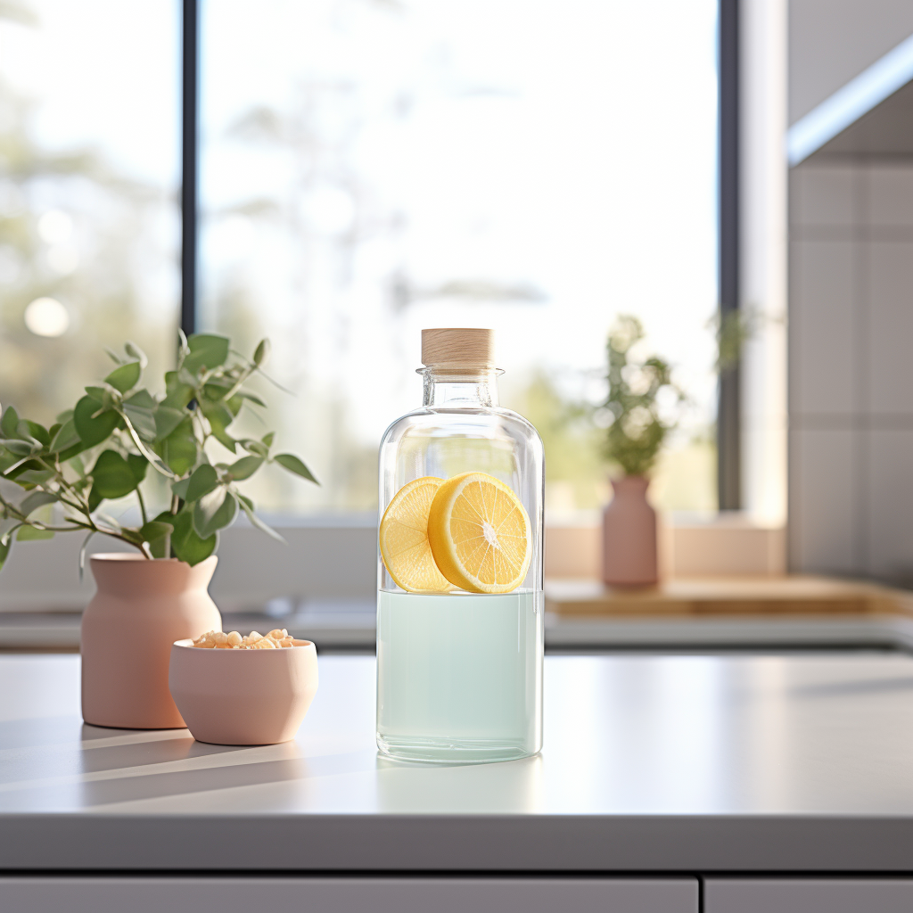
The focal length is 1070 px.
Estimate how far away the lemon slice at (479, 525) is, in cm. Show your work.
Edges: (479, 472), (479, 592)
Actual size ≈ 7.2 cm
Apparent size = 592 - 472 = 120 px
Depth = focal length * actual size / apparent size = 1070 * 7.2 / 120 = 64.2 cm
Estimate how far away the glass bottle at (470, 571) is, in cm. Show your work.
Edges: (464, 329), (459, 762)
Actual size ≈ 26.5 cm
Apparent size = sqrt((464 - 459)^2 + (762 - 329)^2) = 433 px
Depth = focal length * actual size / apparent size = 1070 * 26.5 / 433 = 65.5 cm
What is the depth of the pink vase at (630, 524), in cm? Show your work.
Edges: (630, 475), (630, 587)
Actual size ≈ 24.1 cm
Apparent size = 587 - 475 = 112 px
Depth = focal length * actual size / apparent size = 1070 * 24.1 / 112 = 230.2 cm
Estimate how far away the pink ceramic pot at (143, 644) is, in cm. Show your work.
Edges: (139, 554), (139, 727)
Actual size ≈ 12.2 cm
Apparent size = 727 - 554 = 173 px
Depth = focal length * actual size / apparent size = 1070 * 12.2 / 173 = 75.5 cm
